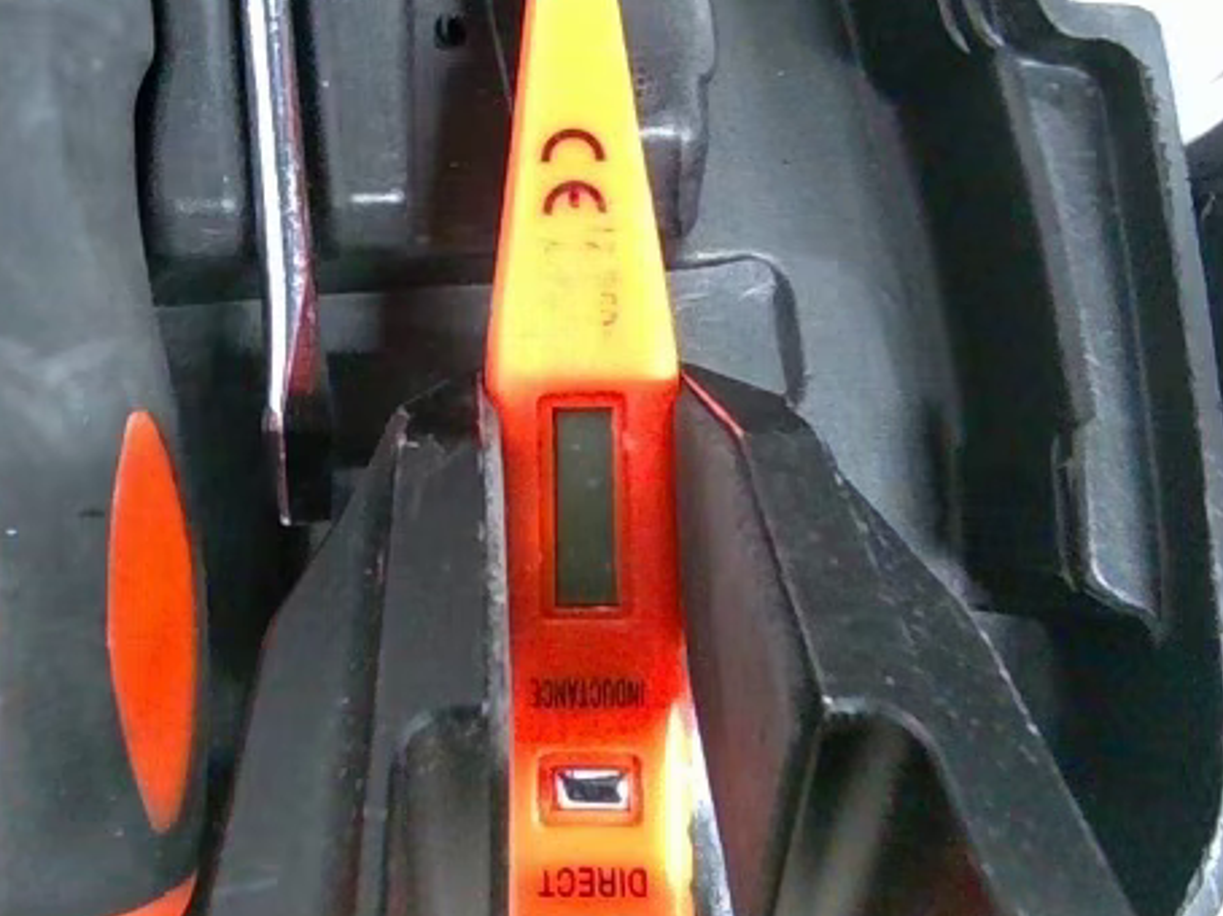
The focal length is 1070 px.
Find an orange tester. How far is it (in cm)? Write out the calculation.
Position in the image: (564, 486)
Edge pixels: (501, 422), (673, 415)
Apparent span = √((673 - 501)² + (422 - 415)²) = 172 px
True span ≈ 1.4 cm
Distance = focal length · true span / apparent span = 1070 · 1.4 / 172 = 8.7 cm
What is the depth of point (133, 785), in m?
0.08
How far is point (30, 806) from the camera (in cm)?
8.0
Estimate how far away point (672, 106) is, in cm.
10.7
